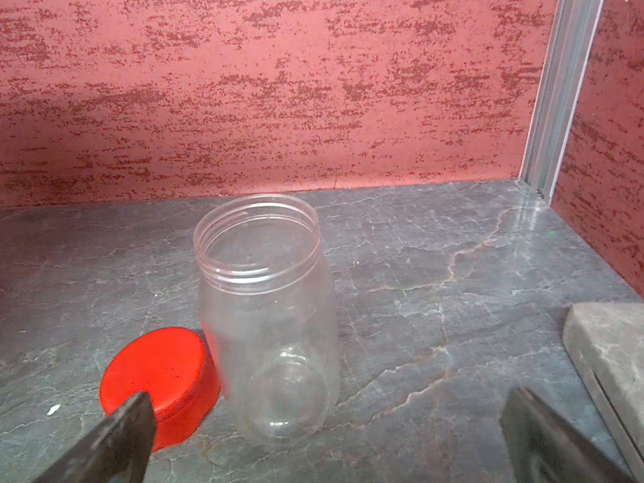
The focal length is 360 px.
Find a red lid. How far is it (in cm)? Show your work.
Pixel: (162, 365)
Edge pixels: (121, 350), (205, 415)
Size in pixels = √((205 − 121)² + (415 − 350)²) = 106 px
True size ≈ 7.0 cm
Depth = focal length × true size ÷ size in pixels = 360 × 7.0 ÷ 106 = 23.8 cm
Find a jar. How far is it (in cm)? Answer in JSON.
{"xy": [265, 274], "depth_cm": 15.4}
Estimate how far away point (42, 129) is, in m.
0.476
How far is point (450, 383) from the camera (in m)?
0.243
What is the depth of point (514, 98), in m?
0.462
